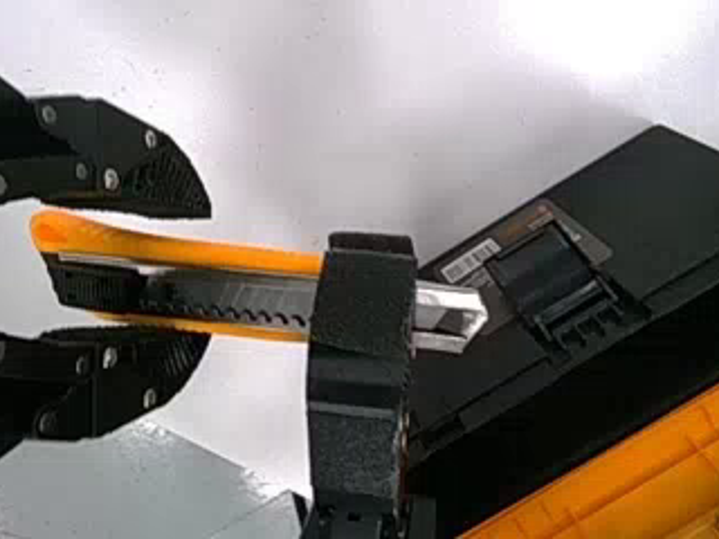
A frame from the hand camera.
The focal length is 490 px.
From where the picture was taken, the spot at pixel column 171, row 367 is about 16 cm away.
Comparing how far the spot at pixel column 560, row 290 and the spot at pixel column 37, row 138 are from the camera, the farther is the spot at pixel column 560, row 290.
The camera sees the spot at pixel column 565, row 250 at a depth of 34 cm.
Along the camera's viewing axis, the spot at pixel column 205, row 477 is 185 cm out.
The spot at pixel column 180, row 461 lies at roughly 174 cm from the camera.
From the viewpoint of this photo, the spot at pixel column 151, row 510 is 187 cm away.
A straight line from the spot at pixel column 205, row 477 to the spot at pixel column 151, row 510 would be 26 cm long.
